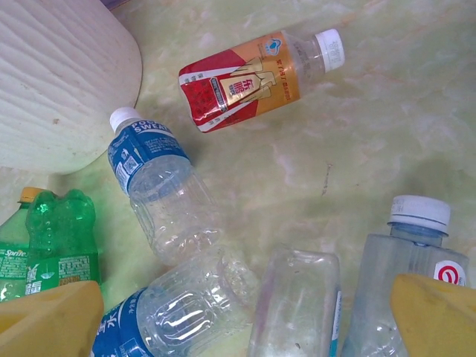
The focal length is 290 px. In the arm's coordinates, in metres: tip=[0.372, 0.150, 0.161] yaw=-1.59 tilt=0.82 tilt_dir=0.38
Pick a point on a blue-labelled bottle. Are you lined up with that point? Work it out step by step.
Blue-labelled bottle: pixel (174, 207)
Where the gripper would land, going straight down: (306, 280)
Offset right in the picture ≈ -0.093 m
Offset up in the picture ≈ 0.054 m
Picture right, in the arm's axes = (cos(yaw), sin(yaw)) = (cos(-1.59), sin(-1.59)) = (-0.019, -1.000)
Picture up, in the arm's axes = (-sin(yaw), cos(yaw)) = (1.000, -0.019)
Move = offset right × picture right + offset up × picture up = -0.093 × (-0.019, -1.000) + 0.054 × (1.000, -0.019) = (0.056, 0.092) m
Goal = tip + move = (0.372, 0.150) + (0.056, 0.092) = (0.428, 0.242) m
Distance to move = √(0.056² + 0.092²) = 0.108 m
Lined up (within 0.02 m)? 0.108 ≥ 0.02, so no
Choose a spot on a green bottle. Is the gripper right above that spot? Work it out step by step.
Green bottle: pixel (60, 222)
Where the gripper would land, going straight down: (306, 280)
Offset right in the picture ≈ -0.225 m
Offset up in the picture ≈ 0.054 m
Picture right, in the arm's axes = (cos(yaw), sin(yaw)) = (cos(-1.59), sin(-1.59)) = (-0.019, -1.000)
Picture up, in the arm's axes = (-sin(yaw), cos(yaw)) = (1.000, -0.019)
Move = offset right × picture right + offset up × picture up = -0.225 × (-0.019, -1.000) + 0.054 × (1.000, -0.019) = (0.058, 0.224) m
Goal = tip + move = (0.372, 0.150) + (0.058, 0.224) = (0.430, 0.374) m
Distance to move = √(0.058² + 0.224²) = 0.231 m
Lined up (within 0.02 m)? 0.231 ≥ 0.02, so no
